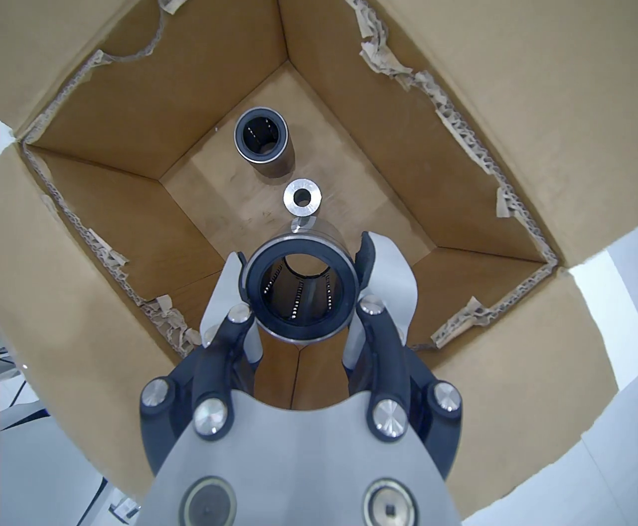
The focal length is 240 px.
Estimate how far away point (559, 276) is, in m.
0.133
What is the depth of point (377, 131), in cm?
21.8
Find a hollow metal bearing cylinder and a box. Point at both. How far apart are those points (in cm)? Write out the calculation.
Hollow metal bearing cylinder: at (262, 137), depth ≈ 24.7 cm
Box: at (470, 134), depth ≈ 13.1 cm
Offset across the image ≈ 15.2 cm
Depth offset = 24.7 - 13.1 = 11.6 cm
Total distance = √(offset across the image² + depth offset²) = √(15.2² + 11.6²) = 19.1 cm
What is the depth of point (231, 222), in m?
0.295
